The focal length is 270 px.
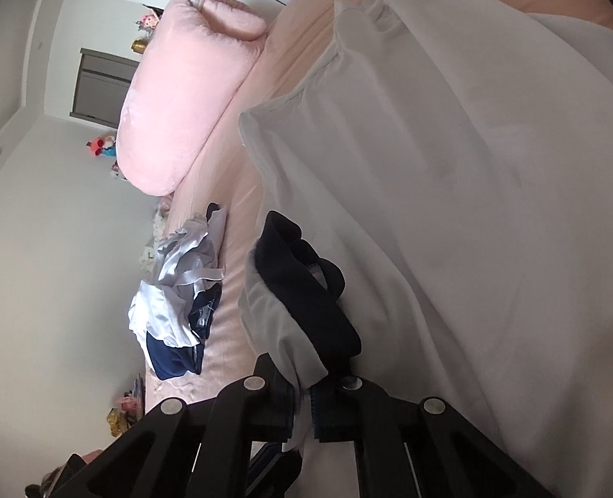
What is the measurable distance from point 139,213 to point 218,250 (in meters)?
2.340

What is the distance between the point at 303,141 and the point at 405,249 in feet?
0.533

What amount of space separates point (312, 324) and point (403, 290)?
0.046 m

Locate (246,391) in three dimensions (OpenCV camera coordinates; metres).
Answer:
(-0.019, 0.045, 0.074)

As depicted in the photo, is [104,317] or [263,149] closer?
[263,149]

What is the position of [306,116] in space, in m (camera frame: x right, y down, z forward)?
(0.000, -0.135, 0.251)

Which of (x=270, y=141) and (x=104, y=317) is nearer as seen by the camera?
(x=270, y=141)

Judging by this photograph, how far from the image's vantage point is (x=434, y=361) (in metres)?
0.090

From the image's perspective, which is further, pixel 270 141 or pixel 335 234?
pixel 270 141

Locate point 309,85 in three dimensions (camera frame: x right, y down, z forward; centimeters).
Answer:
(0.4, -18.8, 26.7)

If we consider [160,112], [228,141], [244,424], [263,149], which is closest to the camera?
[244,424]

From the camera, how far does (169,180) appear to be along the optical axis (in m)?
0.995

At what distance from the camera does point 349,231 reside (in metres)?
0.147

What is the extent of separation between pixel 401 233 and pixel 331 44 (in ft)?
0.866

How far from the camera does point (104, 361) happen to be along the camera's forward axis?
1426mm

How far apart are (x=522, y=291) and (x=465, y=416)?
51mm

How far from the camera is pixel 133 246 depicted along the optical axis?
1.994 meters

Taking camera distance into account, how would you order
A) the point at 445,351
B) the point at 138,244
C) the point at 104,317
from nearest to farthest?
1. the point at 445,351
2. the point at 104,317
3. the point at 138,244

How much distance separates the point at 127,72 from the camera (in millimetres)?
1786

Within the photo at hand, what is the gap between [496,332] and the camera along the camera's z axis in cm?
7.2

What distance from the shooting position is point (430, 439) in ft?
0.177

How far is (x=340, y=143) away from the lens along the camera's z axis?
18.5 centimetres

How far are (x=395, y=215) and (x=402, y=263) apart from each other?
1.00 inches
